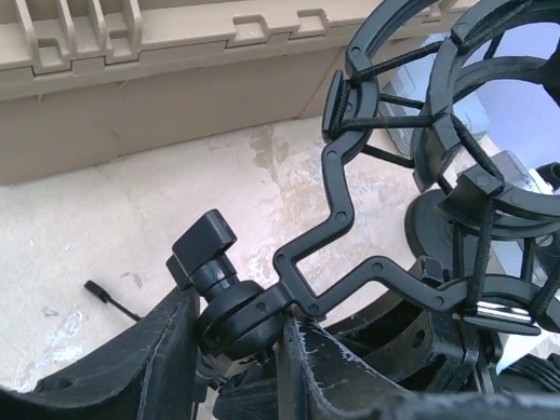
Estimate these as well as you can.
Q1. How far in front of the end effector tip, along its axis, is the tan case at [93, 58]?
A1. ~16.1 cm

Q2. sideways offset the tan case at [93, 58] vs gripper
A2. left by 8.8 cm

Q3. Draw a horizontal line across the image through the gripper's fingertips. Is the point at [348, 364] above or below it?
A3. below

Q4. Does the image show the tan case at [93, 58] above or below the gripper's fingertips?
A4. above

